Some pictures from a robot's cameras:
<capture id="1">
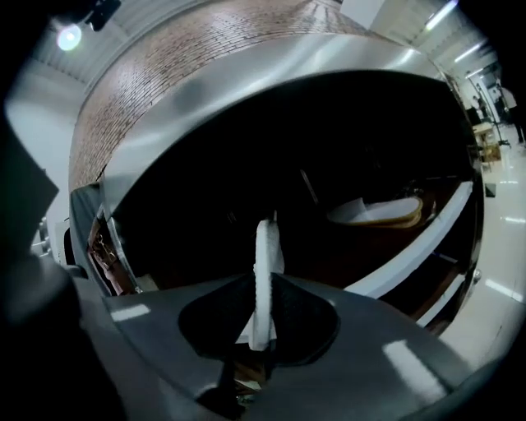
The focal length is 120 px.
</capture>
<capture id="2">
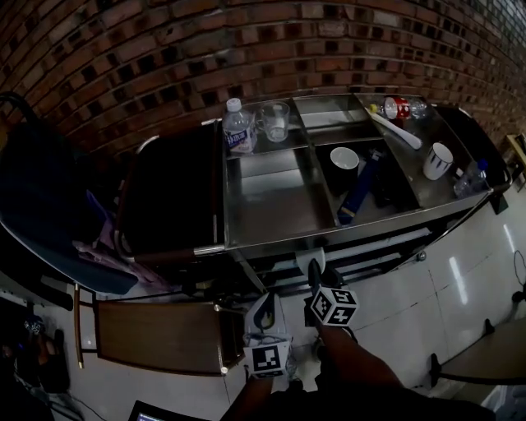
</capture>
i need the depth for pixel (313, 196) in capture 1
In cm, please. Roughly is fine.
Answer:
47
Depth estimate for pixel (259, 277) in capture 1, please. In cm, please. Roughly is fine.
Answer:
10
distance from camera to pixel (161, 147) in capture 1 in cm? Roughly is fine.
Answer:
8
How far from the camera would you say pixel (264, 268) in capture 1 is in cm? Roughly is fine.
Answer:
10
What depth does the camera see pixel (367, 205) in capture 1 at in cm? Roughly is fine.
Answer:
24
